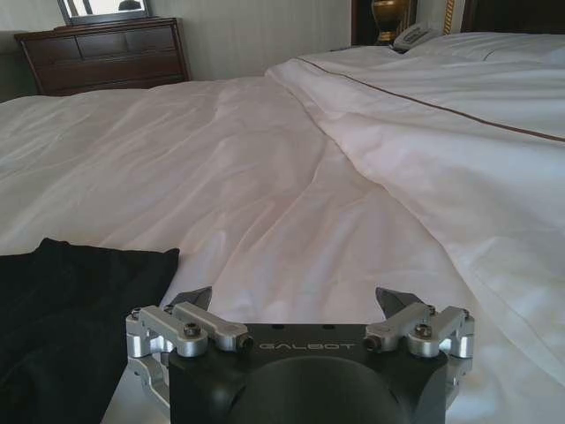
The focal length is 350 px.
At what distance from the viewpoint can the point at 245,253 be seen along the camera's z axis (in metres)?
0.37

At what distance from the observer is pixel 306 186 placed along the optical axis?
0.50 m

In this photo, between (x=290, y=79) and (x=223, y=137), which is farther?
(x=290, y=79)

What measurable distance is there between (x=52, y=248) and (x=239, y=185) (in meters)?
0.26

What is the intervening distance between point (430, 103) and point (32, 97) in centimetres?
151.3

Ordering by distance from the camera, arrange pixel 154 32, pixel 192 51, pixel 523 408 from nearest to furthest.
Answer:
pixel 523 408 < pixel 154 32 < pixel 192 51

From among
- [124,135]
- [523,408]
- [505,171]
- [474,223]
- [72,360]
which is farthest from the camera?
[124,135]

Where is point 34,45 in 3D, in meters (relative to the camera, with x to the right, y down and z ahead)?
(-1.806, -1.255, 2.534)

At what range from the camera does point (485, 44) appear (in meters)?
1.25

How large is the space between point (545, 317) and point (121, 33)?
10.077 feet

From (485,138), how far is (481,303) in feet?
0.66

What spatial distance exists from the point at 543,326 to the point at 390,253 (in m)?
0.15

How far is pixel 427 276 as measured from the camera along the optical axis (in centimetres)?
33.4

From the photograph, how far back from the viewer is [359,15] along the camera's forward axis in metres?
3.10

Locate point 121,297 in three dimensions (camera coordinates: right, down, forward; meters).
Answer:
(-0.156, 0.081, 0.340)

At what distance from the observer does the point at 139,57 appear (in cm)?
267.2

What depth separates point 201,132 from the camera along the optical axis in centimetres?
76.1

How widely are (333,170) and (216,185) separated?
18.8 cm

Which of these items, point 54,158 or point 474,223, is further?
point 54,158

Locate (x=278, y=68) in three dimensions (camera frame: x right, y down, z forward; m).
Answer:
(-0.002, -0.602, 1.416)

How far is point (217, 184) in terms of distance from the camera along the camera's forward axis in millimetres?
547

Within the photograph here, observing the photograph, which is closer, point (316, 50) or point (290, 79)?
point (290, 79)

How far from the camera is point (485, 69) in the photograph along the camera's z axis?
61.0cm
